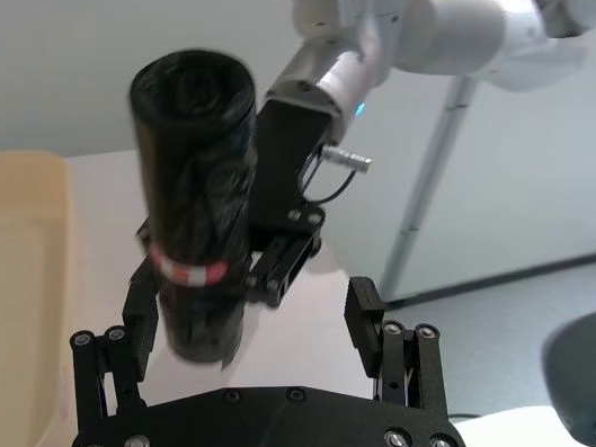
Edge to edge, the garbage bag spans 3 cm.
